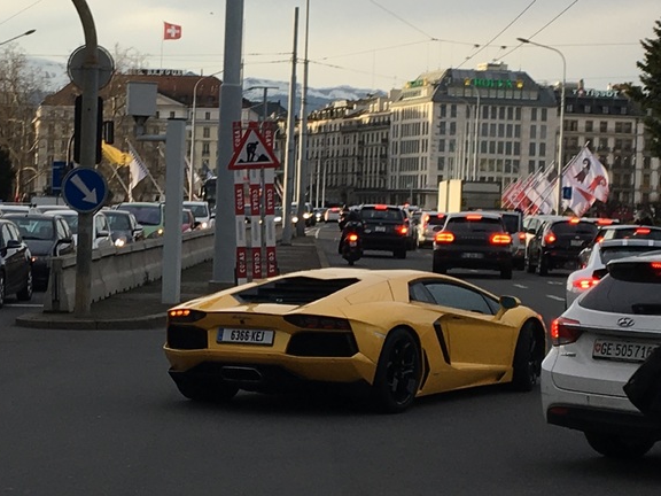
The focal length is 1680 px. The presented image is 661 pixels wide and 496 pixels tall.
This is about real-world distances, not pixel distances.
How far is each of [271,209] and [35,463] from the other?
54.0 ft

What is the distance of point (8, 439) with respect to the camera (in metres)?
11.3

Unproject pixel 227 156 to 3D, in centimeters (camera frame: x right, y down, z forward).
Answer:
(-181, -161, 2961)

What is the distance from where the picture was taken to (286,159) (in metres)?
73.9

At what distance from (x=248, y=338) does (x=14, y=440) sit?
7.39 ft

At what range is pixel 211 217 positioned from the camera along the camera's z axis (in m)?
64.4

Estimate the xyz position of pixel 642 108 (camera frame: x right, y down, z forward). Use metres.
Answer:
(12.43, -5.56, 66.95)

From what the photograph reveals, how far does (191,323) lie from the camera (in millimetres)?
13109

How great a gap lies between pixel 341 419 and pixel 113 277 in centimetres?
1612

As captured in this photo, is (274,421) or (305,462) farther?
(274,421)

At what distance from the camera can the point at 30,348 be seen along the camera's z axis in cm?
1887

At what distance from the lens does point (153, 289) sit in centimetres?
3009

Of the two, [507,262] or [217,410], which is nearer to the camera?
[217,410]

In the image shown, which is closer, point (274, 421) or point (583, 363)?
point (583, 363)

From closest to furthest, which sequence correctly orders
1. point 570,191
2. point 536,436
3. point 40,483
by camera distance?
point 40,483 < point 536,436 < point 570,191

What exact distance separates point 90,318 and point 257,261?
6898 mm

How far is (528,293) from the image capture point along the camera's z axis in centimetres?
3478

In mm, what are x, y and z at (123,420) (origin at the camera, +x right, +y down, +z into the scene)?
(-1532, 1278, 12413)

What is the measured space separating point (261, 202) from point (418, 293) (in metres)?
12.8

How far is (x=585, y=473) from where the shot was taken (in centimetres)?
1013

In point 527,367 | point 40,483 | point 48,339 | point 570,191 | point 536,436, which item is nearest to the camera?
point 40,483

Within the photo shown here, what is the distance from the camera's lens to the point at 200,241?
1797 inches

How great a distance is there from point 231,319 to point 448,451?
254 cm
